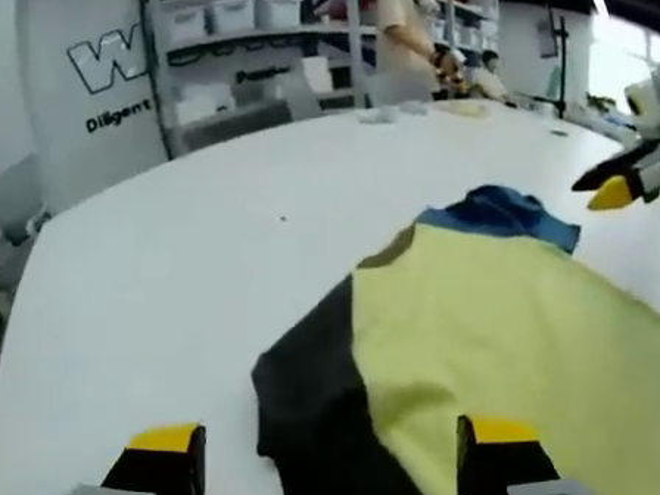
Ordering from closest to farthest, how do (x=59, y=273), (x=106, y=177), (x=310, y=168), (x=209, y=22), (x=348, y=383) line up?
(x=348, y=383) → (x=59, y=273) → (x=310, y=168) → (x=209, y=22) → (x=106, y=177)

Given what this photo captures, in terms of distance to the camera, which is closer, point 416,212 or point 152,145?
point 416,212

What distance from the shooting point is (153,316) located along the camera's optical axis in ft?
0.95

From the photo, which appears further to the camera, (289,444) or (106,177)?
(106,177)

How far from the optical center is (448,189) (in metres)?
0.49

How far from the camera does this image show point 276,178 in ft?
1.88

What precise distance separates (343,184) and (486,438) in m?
0.47

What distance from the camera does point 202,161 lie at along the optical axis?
0.76 m

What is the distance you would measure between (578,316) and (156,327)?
43.3 centimetres

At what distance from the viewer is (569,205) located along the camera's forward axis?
1.466ft

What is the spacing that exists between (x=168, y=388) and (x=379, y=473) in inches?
7.06

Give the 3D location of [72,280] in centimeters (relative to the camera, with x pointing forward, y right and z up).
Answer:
(35.9, -39.4, -3.9)

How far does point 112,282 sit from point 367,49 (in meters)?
3.26

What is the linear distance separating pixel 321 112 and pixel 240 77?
0.90m

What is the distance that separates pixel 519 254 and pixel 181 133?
190.4 centimetres

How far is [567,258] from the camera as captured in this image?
31.6 cm

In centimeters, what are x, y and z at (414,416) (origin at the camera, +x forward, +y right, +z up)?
(17.4, 5.5, -10.7)

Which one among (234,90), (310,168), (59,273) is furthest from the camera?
(234,90)

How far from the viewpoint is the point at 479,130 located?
0.89 metres

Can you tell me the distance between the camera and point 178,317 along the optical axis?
286mm

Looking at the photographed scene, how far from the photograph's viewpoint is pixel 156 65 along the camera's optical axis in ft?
5.92

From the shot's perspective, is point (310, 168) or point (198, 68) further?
point (198, 68)

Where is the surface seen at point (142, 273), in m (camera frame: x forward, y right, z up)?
(0.355, -0.245, -0.028)
